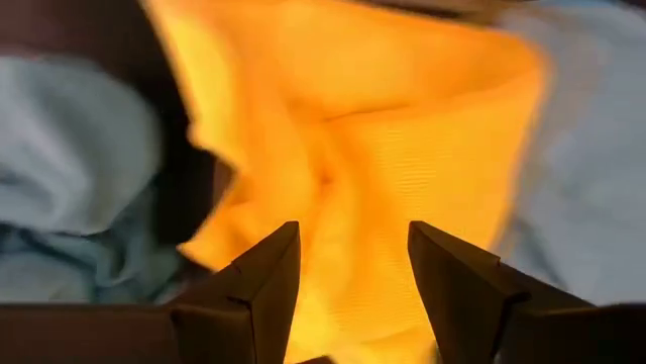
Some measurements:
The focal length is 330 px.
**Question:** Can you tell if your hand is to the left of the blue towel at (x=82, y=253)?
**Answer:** nope

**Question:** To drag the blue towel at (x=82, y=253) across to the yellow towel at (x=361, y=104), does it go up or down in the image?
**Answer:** up

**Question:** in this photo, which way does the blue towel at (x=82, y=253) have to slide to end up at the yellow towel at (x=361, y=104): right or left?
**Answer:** right

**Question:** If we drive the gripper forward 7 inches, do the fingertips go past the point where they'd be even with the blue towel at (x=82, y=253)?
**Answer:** yep

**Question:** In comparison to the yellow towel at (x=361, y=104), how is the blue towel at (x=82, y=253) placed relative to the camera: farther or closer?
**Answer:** farther

